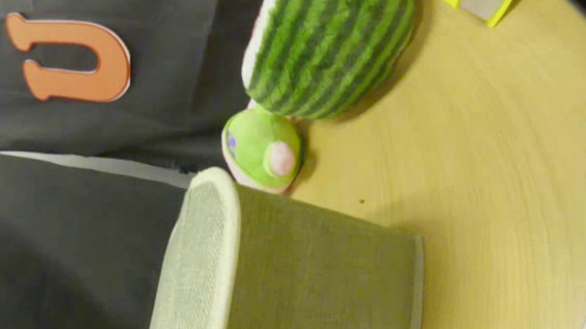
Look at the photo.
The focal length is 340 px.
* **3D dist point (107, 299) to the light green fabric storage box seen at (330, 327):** 976 mm
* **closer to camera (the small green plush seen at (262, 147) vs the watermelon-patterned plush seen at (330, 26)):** the watermelon-patterned plush
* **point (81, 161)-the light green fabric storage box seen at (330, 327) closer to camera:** the light green fabric storage box seen at (330, 327)
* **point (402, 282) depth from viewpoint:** 200 mm
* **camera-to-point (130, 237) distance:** 941 mm
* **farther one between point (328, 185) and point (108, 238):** point (108, 238)
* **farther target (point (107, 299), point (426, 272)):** point (107, 299)
